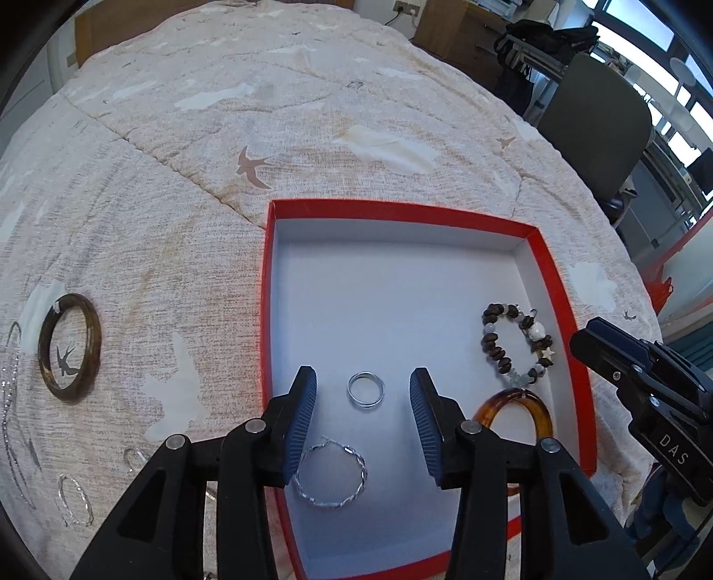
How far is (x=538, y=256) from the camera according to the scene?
190mm

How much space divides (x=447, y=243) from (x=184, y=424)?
20.9 centimetres

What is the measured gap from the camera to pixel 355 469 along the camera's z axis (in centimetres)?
12.7

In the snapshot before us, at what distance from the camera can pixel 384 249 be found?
7.28 inches

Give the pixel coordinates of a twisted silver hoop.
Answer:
(332, 475)

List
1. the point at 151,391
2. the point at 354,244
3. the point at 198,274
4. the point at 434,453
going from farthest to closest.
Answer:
1. the point at 354,244
2. the point at 198,274
3. the point at 151,391
4. the point at 434,453

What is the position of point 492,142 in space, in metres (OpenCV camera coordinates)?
(0.183, -0.228, 0.307)

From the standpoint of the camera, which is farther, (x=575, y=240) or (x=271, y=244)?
(x=575, y=240)

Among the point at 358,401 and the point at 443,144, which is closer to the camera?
the point at 358,401

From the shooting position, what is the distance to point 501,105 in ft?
1.287

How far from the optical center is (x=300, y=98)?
0.904 feet

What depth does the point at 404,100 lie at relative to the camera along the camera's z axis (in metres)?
0.320

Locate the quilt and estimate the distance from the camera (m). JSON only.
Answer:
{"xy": [312, 112], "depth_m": 0.259}

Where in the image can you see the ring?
(366,389)

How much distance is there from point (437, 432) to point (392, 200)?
180mm

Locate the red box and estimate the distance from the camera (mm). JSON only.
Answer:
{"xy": [563, 312], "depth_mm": 168}

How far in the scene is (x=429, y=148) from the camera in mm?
252

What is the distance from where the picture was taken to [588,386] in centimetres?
14.1

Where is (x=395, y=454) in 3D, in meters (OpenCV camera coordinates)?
(0.018, 0.083, 0.134)

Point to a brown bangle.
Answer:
(69, 346)

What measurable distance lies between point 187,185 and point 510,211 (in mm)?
302

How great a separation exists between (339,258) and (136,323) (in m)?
0.138
